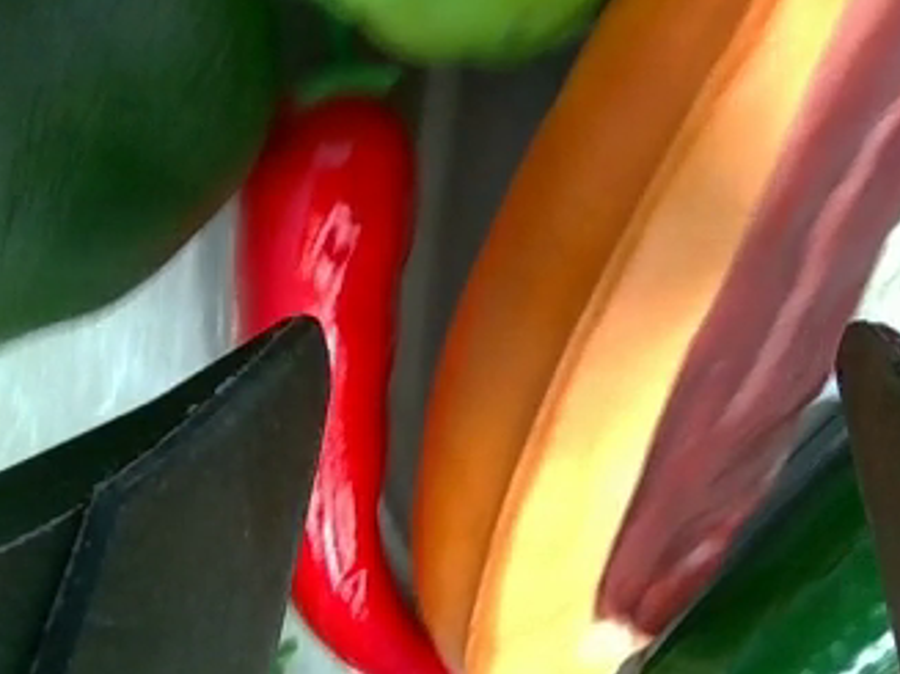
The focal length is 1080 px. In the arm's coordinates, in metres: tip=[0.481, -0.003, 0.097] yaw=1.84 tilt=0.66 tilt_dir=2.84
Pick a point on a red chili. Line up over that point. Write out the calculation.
Red chili: pixel (328, 196)
Spot straight below the gripper: (575, 327)
Error right in the picture ≈ -0.027 m
Error up in the picture ≈ 0.011 m
Picture right, in the arm's axes = (cos(yaw), sin(yaw)) = (cos(1.84), sin(1.84)) = (-0.266, 0.964)
Picture up, in the arm's axes = (-sin(yaw), cos(yaw)) = (-0.964, -0.266)
Move = error right × picture right + error up × picture up = -0.027 × (-0.266, 0.964) + 0.011 × (-0.964, -0.266) = (-0.003, -0.029) m
Target = tip + move = (0.481, -0.003) + (-0.003, -0.029) = (0.478, -0.032) m
Distance to move = √((-0.003)² + (-0.029)²) = 0.029 m
Already lined up (within 0.02 m)? 0.029 ≥ 0.02, so no
